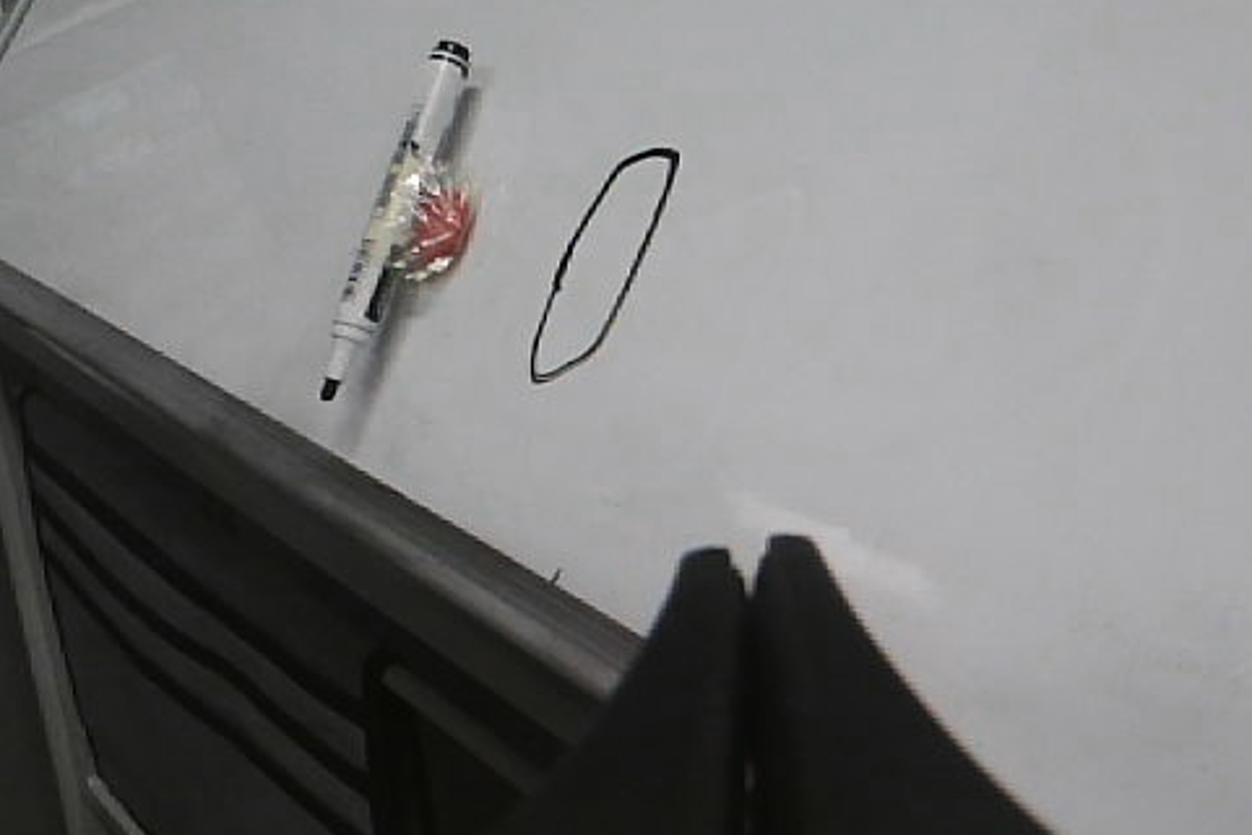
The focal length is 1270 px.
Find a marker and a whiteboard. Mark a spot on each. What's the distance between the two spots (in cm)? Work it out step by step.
Marker: pixel (370, 282), depth ≈ 44.3 cm
Whiteboard: pixel (1099, 58), depth ≈ 33.2 cm
Gap in the image plane ≈ 23.0 cm
Depth gap = 44.3 − 33.2 = 11.1 cm
Straight-line distance = √(gap in the image plane² + depth gap²) = √(23.0² + 11.1²) = 25.5 cm
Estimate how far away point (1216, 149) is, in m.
0.305
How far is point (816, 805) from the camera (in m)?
0.074
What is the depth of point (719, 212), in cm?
39.0
